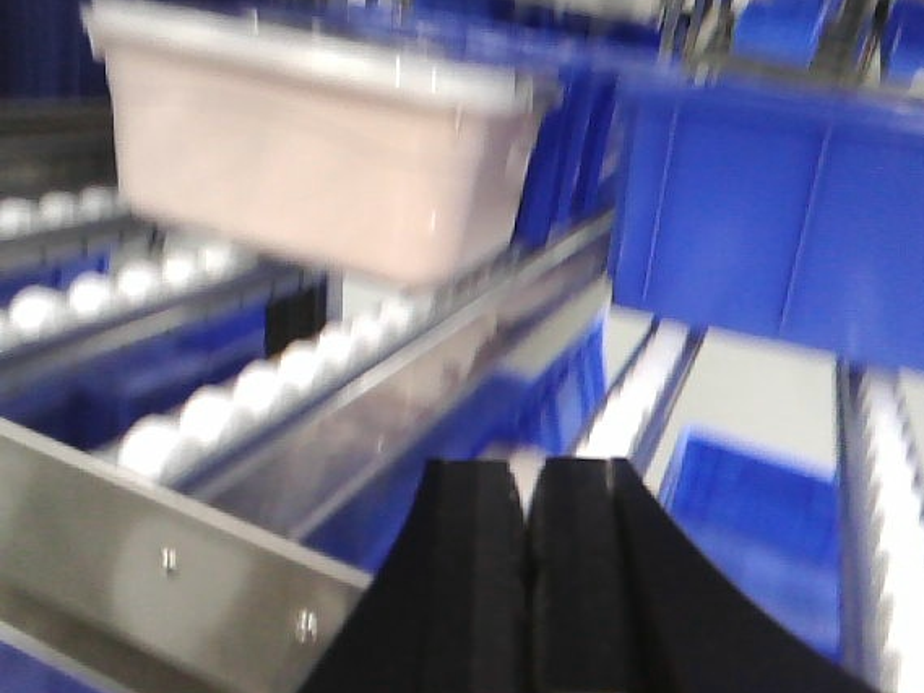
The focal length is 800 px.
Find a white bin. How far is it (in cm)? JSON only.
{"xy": [307, 151], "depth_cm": 53.3}
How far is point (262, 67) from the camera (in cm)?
51.1
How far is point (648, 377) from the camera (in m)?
0.514
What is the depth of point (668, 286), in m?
0.593
